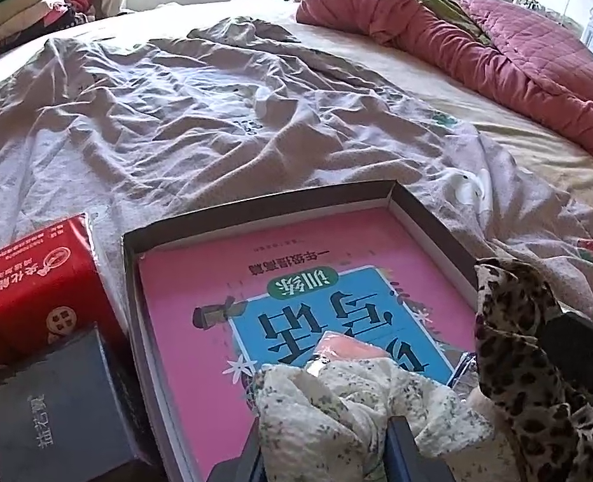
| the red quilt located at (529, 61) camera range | 68.0 cm |
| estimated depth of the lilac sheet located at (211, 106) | 51.2 cm |
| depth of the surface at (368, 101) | 51.7 cm |
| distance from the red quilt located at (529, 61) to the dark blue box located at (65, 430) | 94.0 cm |
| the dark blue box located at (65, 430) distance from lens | 12.7 cm |
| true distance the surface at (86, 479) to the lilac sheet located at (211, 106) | 48.5 cm |
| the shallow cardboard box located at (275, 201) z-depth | 29.8 cm |
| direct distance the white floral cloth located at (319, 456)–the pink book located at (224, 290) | 18.2 cm |
